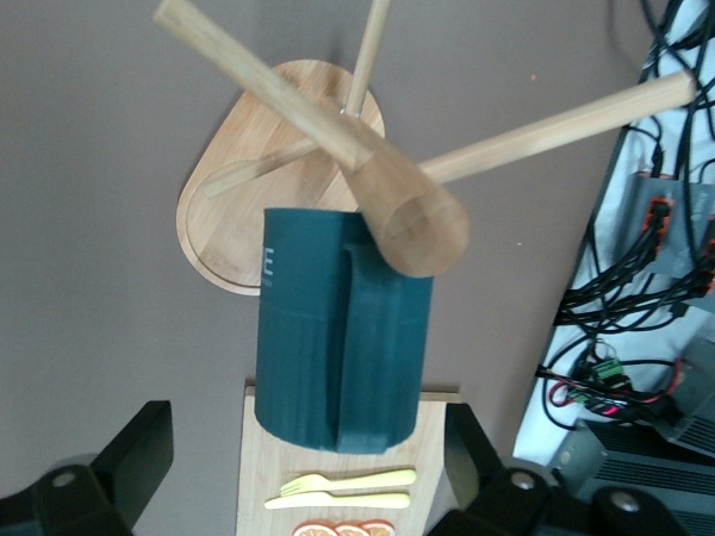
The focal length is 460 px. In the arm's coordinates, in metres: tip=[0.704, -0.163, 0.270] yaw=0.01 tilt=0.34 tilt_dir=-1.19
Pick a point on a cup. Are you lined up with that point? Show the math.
Cup: at (340, 335)
Where the gripper would land: (305, 402)
Gap right in the picture ≈ 0.014 m
Gap up in the picture ≈ 0.028 m
Picture right, in the arm's axes = (cos(yaw), sin(yaw)) = (cos(0.01), sin(0.01)) = (1.000, 0.010)
Picture up, in the arm's axes = (-sin(yaw), cos(yaw)) = (-0.010, 1.000)
Move = gap right · picture right + gap up · picture up = 0.014 · (1.000, 0.010) + 0.028 · (-0.010, 1.000) = (0.014, 0.028) m
Target = tip + move = (0.704, -0.163) + (0.014, 0.028) = (0.718, -0.135) m
Distance to move = √(0.014² + 0.028²) = 0.031 m
Lined up (within 0.02 m)? 0.031 ≥ 0.02, so no
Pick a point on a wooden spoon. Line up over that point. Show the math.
Wooden spoon: at (411, 210)
Where the gripper would land: (305, 402)
Gap right in the picture ≈ 0.029 m
Gap up in the picture ≈ 0.086 m
Picture right, in the arm's axes = (cos(yaw), sin(yaw)) = (cos(0.01), sin(0.01)) = (1.000, 0.010)
Picture up, in the arm's axes = (-sin(yaw), cos(yaw)) = (-0.010, 1.000)
Move = gap right · picture right + gap up · picture up = 0.029 · (1.000, 0.010) + 0.086 · (-0.010, 1.000) = (0.028, 0.086) m
Target = tip + move = (0.704, -0.163) + (0.028, 0.086) = (0.732, -0.077) m
Distance to move = √(0.028² + 0.086²) = 0.090 m
Lined up before the move (within 0.02 m)? 0.090 ≥ 0.02, so no
